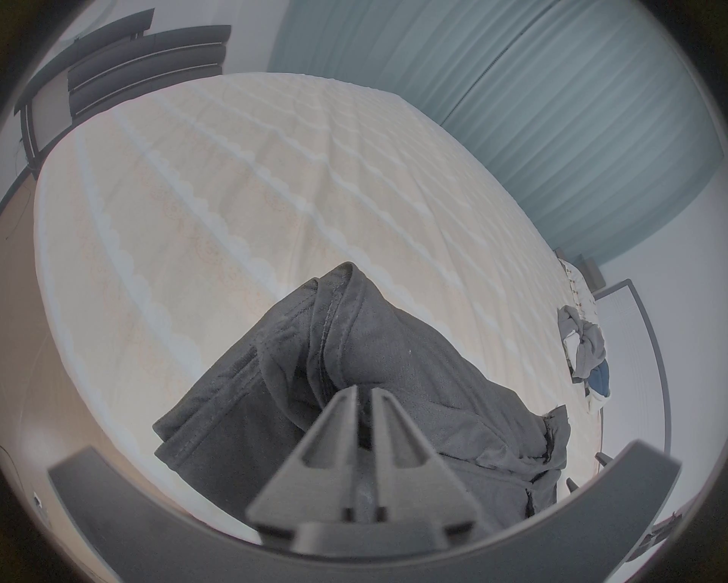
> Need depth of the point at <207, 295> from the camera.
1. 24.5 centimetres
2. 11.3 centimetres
2. 11.3 centimetres
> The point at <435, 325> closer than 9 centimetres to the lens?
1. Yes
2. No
2. No
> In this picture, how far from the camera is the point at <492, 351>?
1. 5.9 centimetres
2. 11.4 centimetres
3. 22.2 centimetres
3. 22.2 centimetres
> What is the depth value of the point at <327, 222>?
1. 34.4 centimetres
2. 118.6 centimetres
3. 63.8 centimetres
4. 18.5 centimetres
4. 18.5 centimetres
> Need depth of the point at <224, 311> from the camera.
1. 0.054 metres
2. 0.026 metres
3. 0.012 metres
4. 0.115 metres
4. 0.115 metres
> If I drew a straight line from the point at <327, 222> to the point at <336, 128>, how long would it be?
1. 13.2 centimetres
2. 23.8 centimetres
2. 23.8 centimetres
